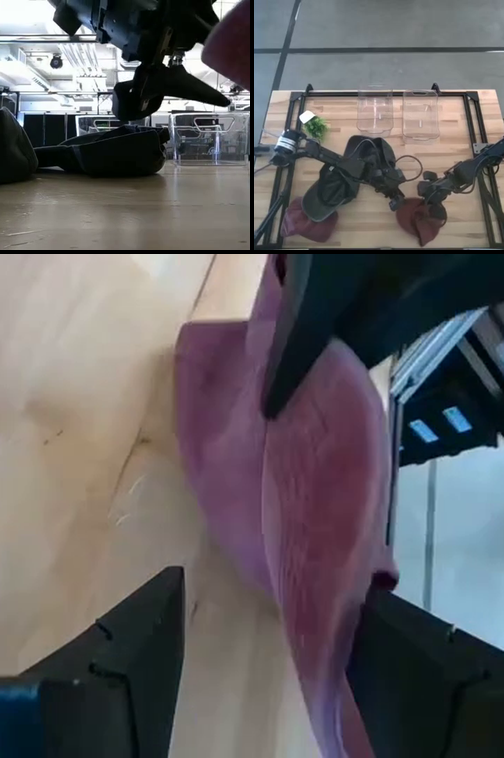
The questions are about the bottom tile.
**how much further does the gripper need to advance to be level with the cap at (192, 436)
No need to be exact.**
Approx. 10 cm.

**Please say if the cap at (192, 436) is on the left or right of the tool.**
Left.

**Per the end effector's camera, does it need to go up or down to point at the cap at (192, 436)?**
Up.

